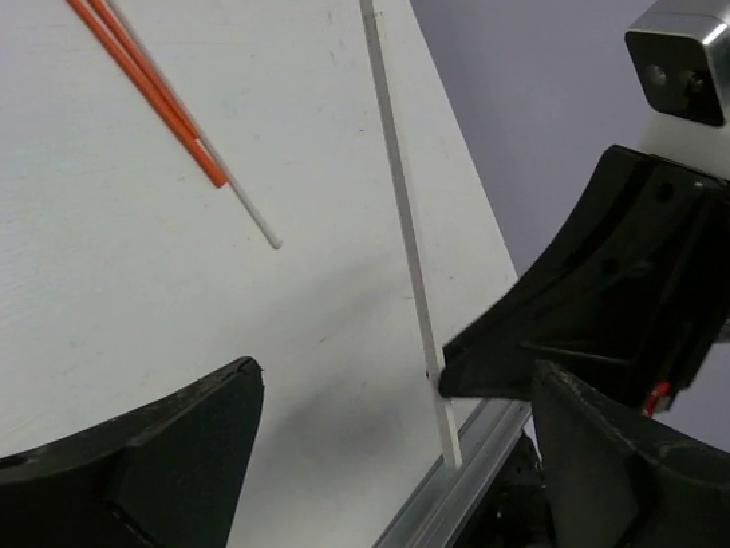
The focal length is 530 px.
The thin white stick at (x=433, y=357): nearer than 2 cm to the end effector's fingertips?
(A) Yes
(B) No
=> B
